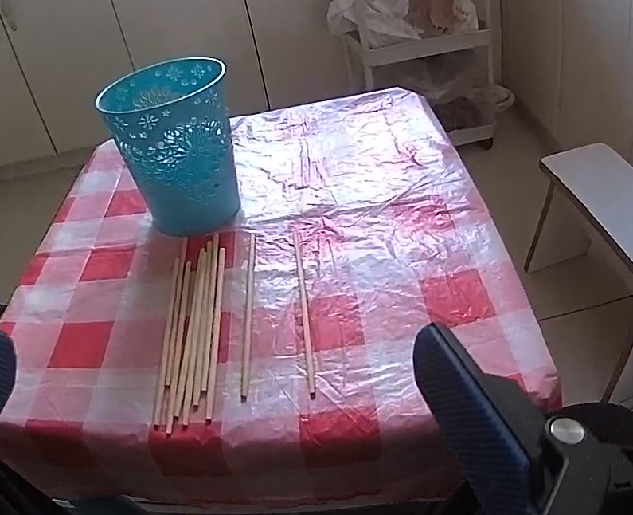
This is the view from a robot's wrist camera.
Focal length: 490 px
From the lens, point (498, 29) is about 1243 mm away.
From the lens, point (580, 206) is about 708 mm away.
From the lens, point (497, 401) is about 96 mm away.
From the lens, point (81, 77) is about 1377 mm away.
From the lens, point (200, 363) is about 381 mm away.
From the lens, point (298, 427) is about 333 mm away.
